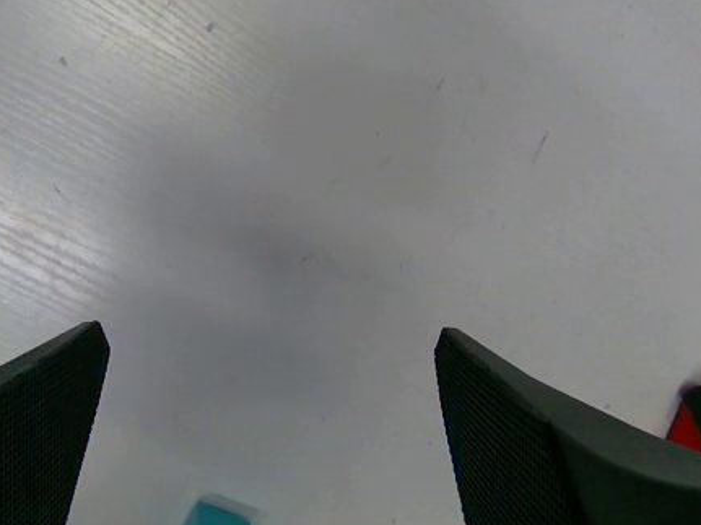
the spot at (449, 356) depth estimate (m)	0.141
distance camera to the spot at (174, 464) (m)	0.318
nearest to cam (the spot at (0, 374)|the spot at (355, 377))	spot at (0, 374)
